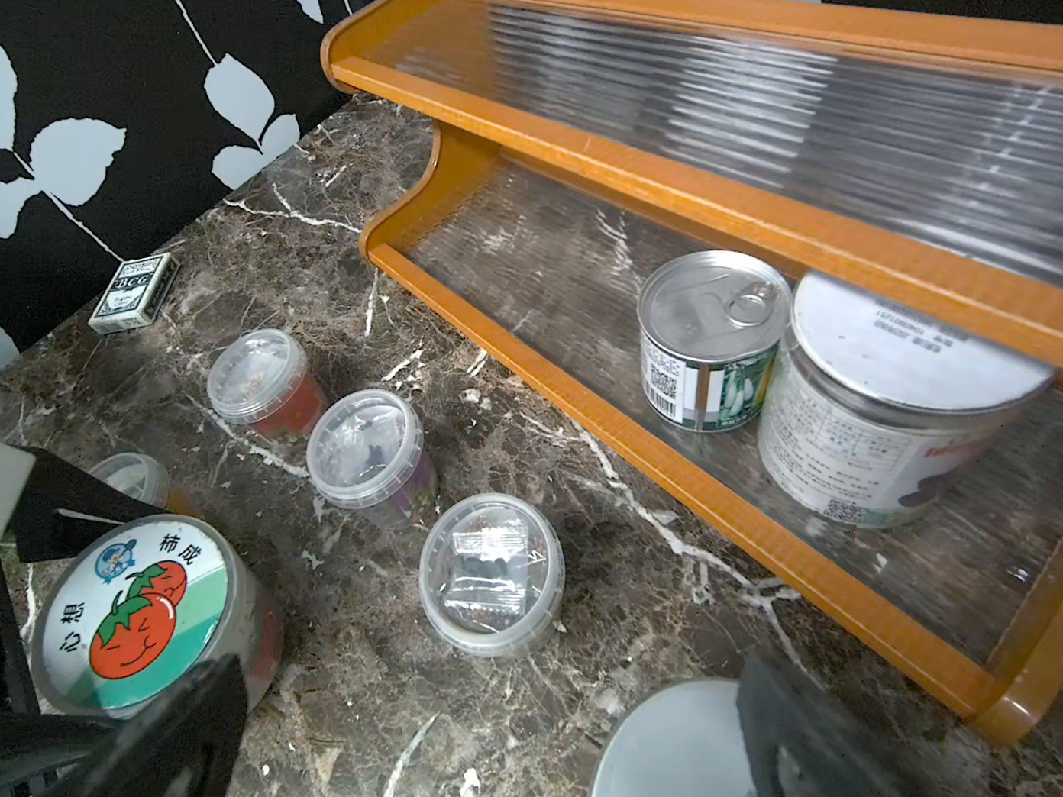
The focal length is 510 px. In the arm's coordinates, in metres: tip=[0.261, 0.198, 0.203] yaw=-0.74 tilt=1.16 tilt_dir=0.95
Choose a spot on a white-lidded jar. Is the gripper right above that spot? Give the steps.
White-lidded jar: pixel (493, 579)
Spot straight below the gripper: (589, 775)
Offset right in the image ≈ -0.031 m
Offset up in the image ≈ 0.067 m
Image right, in the arm's axes = (cos(yaw), sin(yaw)) = (cos(-0.74), sin(-0.74)) = (0.738, -0.674)
Image up, in the arm's axes = (-sin(yaw), cos(yaw)) = (0.674, 0.738)
Move = offset right × image right + offset up × image up = -0.031 × (0.738, -0.674) + 0.067 × (0.674, 0.738) = (0.022, 0.070) m
Target = tip + move = (0.261, 0.198) + (0.022, 0.070) = (0.283, 0.268) m
Distance to move = √(0.022² + 0.070²) = 0.073 m
Lined up (within 0.02 m)? 0.073 ≥ 0.02, so no
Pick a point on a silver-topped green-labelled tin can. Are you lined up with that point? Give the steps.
Silver-topped green-labelled tin can: pixel (717, 299)
Spot straight below the gripper: (589, 775)
Offset right in the image ≈ 0.098 m
Offset up in the image ≈ 0.185 m
Image right, in the arm's axes = (cos(yaw), sin(yaw)) = (cos(-0.74), sin(-0.74)) = (0.738, -0.674)
Image up, in the arm's axes = (-sin(yaw), cos(yaw)) = (0.674, 0.738)
Move = offset right × image right + offset up × image up = 0.098 × (0.738, -0.674) + 0.185 × (0.674, 0.738) = (0.197, 0.070) m
Target = tip + move = (0.261, 0.198) + (0.197, 0.070) = (0.458, 0.268) m
Distance to move = √(0.197² + 0.070²) = 0.209 m
Lined up (within 0.02 m)? 0.209 ≥ 0.02, so no
